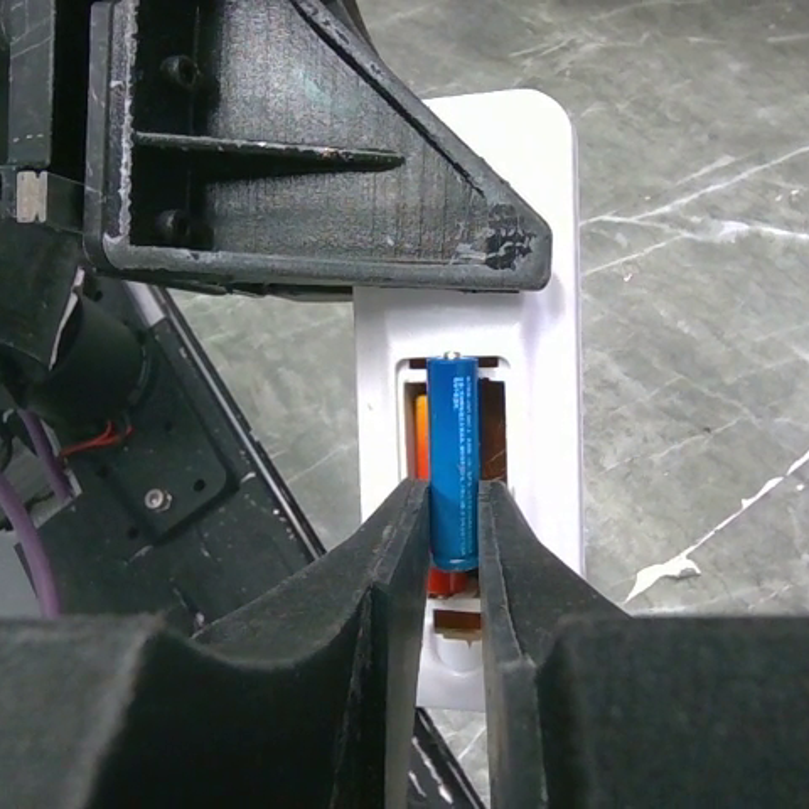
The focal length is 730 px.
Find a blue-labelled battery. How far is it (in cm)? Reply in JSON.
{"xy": [452, 388], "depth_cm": 14.2}
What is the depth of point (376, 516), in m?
0.120
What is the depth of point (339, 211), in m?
0.143
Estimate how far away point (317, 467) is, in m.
0.371
